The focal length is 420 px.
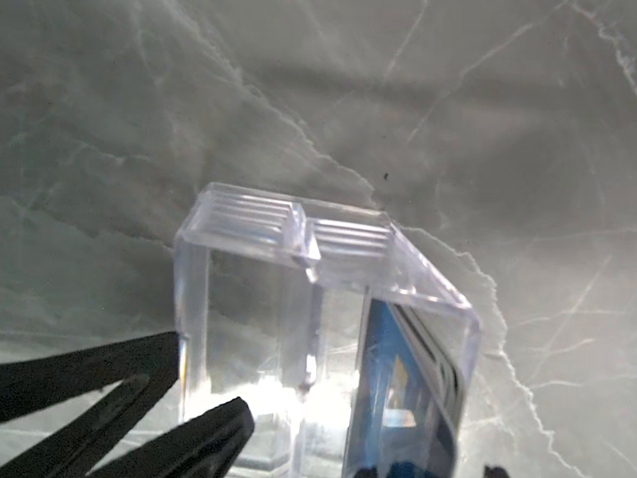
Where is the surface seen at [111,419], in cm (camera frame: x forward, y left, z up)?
(13.1, 5.3, -4.6)

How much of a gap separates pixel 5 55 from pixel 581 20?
0.555 ft

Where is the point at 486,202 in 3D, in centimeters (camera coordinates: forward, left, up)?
(12.7, -5.4, 1.1)

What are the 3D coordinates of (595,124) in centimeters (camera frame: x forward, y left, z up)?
(11.3, -8.4, 3.3)

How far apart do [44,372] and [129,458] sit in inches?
1.22

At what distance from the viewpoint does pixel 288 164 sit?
0.457ft

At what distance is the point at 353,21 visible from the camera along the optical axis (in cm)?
12.5

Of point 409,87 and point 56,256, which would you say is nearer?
point 409,87

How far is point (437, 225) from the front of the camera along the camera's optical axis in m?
0.132

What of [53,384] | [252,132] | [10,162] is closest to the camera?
[53,384]

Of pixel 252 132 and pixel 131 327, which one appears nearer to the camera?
pixel 252 132

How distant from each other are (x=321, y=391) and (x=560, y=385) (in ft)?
0.282

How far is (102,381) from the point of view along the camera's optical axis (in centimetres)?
12.7

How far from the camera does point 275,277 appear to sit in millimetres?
148

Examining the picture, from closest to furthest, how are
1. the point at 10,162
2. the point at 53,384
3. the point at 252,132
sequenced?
the point at 53,384, the point at 252,132, the point at 10,162

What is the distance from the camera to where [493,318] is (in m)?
0.135

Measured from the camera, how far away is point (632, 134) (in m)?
0.111

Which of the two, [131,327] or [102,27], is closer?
[102,27]

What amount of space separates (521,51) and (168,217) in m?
0.121

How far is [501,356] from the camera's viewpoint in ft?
0.449

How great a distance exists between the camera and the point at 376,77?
0.127 meters

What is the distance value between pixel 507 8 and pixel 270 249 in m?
0.098

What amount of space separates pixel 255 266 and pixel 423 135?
6.8 centimetres
